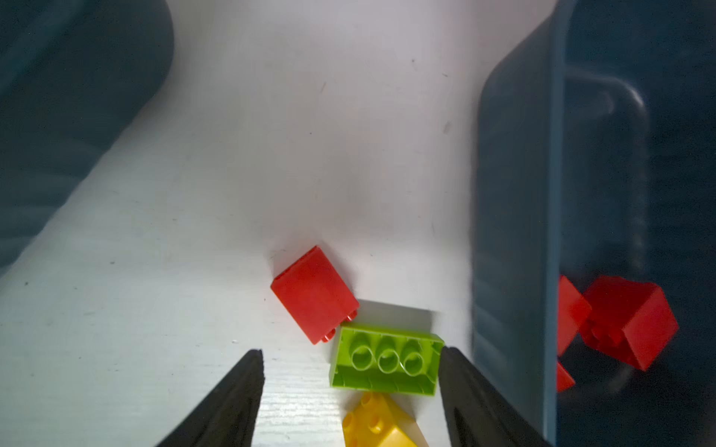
<question>you're the gripper. is the small red lego seen at (x=572, y=306) less than 0.072m from your fingertips? Reply YES or NO.</question>
<answer>NO</answer>
<question>you're the gripper. is the green brick seen at (x=384, y=360) less than 0.1m from your fingertips? Reply YES or NO.</question>
<answer>YES</answer>
<question>you're the gripper. is the dark blue bin seen at (x=595, y=176) less than 0.4m from your fingertips? Reply YES or NO.</question>
<answer>YES</answer>
